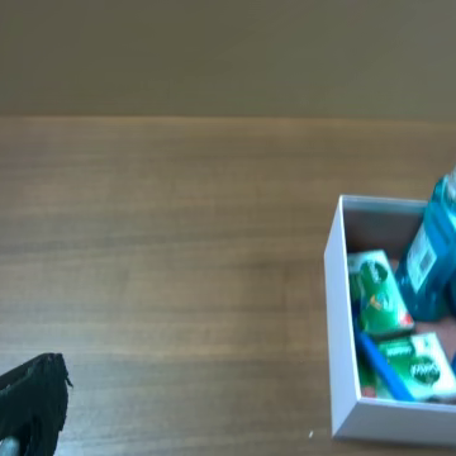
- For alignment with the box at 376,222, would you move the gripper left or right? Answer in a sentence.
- The box lies to the gripper's right.
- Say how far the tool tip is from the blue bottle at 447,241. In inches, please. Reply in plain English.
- Straight-line range from the fingertips to the blue bottle at 447,241: 11.0 inches.
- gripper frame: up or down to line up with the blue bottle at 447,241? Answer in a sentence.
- To aim directly at the blue bottle at 447,241, the end effector must shift, in its own frame, down.
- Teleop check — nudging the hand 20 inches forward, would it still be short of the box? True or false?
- False
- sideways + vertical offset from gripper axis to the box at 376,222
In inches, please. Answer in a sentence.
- The in-plane displacement from the gripper axis to the box at 376,222 amounts to 4.3 inches right and 4.0 inches down.
